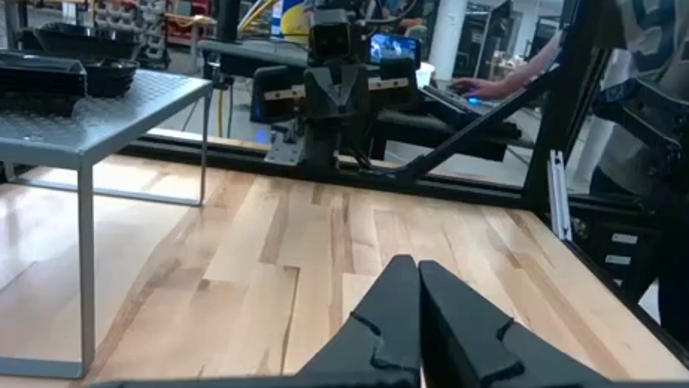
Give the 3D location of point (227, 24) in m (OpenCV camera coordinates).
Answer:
(-0.254, -0.371, 1.077)

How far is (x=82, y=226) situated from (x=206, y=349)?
0.348ft

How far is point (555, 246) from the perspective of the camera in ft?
1.679

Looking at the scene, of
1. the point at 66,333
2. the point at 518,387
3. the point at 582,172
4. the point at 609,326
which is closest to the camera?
the point at 518,387

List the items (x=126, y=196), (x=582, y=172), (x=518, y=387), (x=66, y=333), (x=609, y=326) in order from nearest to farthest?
(x=518, y=387), (x=66, y=333), (x=609, y=326), (x=126, y=196), (x=582, y=172)

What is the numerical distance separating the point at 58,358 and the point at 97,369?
0.084 feet

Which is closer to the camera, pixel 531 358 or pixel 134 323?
pixel 531 358

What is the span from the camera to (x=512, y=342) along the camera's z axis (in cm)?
6.7

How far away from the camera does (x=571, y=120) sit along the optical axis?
72.6 centimetres

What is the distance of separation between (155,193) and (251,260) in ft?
0.508

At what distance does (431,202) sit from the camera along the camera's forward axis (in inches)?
23.64

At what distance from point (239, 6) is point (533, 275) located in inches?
34.80

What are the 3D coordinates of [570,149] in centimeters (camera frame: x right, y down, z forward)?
(36.6, -7.1, 75.6)

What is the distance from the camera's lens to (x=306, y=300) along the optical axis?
372 millimetres

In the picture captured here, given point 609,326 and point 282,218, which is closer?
point 609,326

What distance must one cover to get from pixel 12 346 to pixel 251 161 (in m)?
0.344

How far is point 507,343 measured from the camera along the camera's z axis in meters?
0.066

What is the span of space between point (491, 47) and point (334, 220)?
10.457 feet

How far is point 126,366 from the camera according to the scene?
295mm

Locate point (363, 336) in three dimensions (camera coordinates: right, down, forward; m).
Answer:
(0.003, 0.020, 0.069)

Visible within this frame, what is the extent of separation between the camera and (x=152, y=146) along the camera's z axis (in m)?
0.602

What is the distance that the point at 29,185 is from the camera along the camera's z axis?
0.483m

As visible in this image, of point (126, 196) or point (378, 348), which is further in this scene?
point (126, 196)
